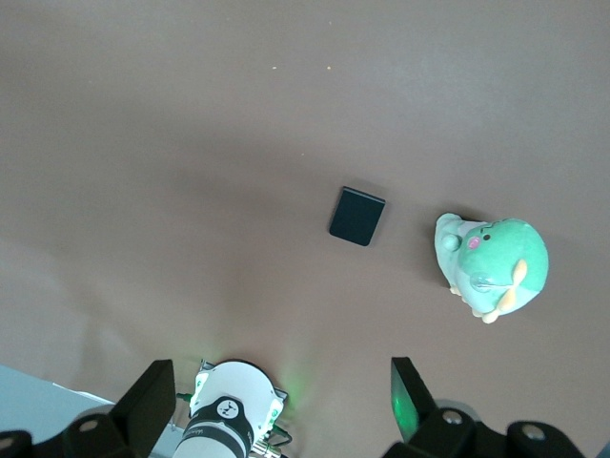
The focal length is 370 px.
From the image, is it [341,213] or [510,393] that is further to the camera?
[510,393]

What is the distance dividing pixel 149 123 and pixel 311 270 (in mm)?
373

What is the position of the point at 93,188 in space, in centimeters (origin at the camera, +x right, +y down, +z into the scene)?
(-39.2, -7.7, 67.2)

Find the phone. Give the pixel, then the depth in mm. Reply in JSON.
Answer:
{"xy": [358, 217], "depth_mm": 605}

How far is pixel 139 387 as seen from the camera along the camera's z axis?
4.91 inches

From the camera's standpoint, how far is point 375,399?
2.366 ft

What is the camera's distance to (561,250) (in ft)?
1.901

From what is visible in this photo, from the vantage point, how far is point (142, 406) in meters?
0.120

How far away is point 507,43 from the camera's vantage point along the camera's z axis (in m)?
0.506

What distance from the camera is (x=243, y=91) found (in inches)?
22.83

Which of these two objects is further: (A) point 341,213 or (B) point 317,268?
(B) point 317,268

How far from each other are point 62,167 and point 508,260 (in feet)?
2.424

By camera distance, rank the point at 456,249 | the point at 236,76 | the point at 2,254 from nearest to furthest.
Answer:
the point at 456,249
the point at 236,76
the point at 2,254

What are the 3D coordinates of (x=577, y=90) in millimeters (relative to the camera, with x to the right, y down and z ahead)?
(377, -196, 510)

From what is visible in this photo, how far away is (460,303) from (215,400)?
469 mm

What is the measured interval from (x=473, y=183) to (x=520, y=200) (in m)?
0.078

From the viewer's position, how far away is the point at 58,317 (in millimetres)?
781

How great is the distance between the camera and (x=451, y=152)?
0.561 metres
